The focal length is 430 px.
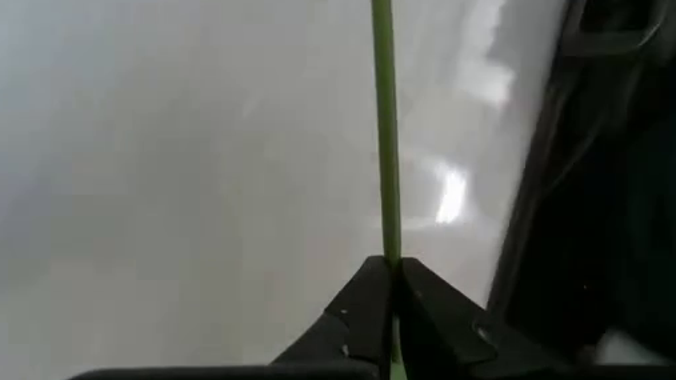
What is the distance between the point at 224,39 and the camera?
0.502ft

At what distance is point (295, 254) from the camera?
18.0 centimetres

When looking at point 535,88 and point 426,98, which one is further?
point 535,88

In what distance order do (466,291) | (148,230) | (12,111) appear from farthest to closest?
(466,291)
(148,230)
(12,111)

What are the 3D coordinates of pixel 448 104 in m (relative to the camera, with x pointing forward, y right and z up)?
(0.211, 0.054, 0.042)

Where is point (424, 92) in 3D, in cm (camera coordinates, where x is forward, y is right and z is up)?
(20.2, 4.1, 4.5)

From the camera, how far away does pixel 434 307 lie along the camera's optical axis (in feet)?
0.248

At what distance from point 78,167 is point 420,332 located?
117 mm

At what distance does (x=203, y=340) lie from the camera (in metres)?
0.166

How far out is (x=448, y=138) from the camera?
214 mm

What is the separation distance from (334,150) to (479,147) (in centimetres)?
8.8

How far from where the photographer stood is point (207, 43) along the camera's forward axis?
150 millimetres

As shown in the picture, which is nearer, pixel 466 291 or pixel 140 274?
pixel 140 274

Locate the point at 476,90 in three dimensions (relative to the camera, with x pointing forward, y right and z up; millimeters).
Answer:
(219, 71, 51)

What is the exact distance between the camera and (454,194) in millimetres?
222

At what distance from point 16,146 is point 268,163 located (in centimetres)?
7.8

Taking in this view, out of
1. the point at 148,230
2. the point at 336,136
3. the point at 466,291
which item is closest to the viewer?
the point at 148,230

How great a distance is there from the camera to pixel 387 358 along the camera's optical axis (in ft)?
0.212

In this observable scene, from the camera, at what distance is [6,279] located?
0.131 m

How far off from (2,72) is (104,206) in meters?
0.046

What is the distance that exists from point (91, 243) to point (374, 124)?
117mm

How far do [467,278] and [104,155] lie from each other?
186 millimetres

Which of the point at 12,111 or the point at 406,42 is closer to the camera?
the point at 12,111
